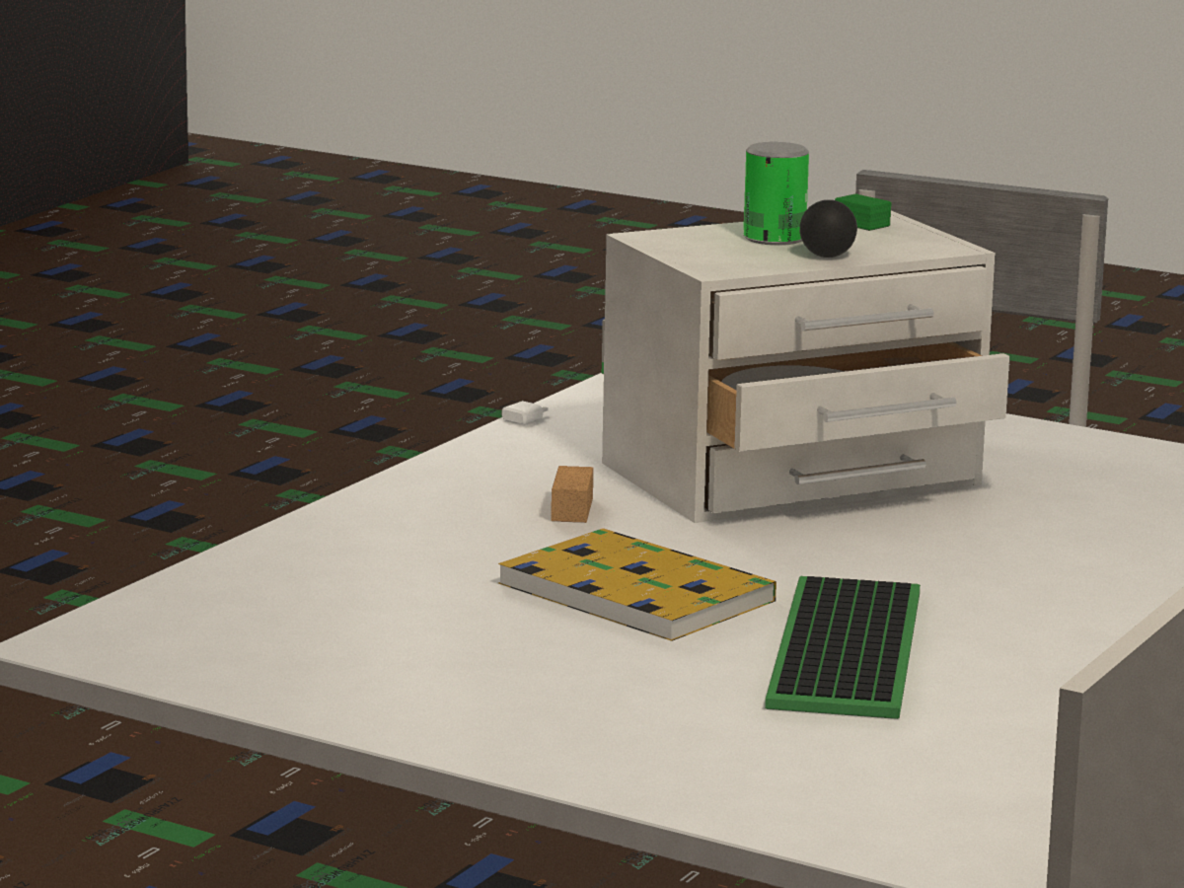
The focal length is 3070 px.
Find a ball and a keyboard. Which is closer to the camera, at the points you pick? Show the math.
Ball: pixel (828, 228), depth ≈ 351.2 cm
Keyboard: pixel (845, 647), depth ≈ 309.8 cm
Depths: 309.8 < 351.2
Closer: keyboard
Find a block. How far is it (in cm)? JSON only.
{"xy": [868, 211], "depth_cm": 368.0}
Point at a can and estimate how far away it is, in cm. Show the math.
Location: (775, 192)
Opposite edges: (774, 244), (777, 142)
Apparent size = √((777 - 774)² + (244 - 142)²) = 102 px
Physical size ≈ 11.9 cm
Distance = focal length × physical size / apparent size = 3070 × 11.9 / 102 = 358.2 cm
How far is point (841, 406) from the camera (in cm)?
347.0
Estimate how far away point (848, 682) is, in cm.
300.1
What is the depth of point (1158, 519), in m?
3.555
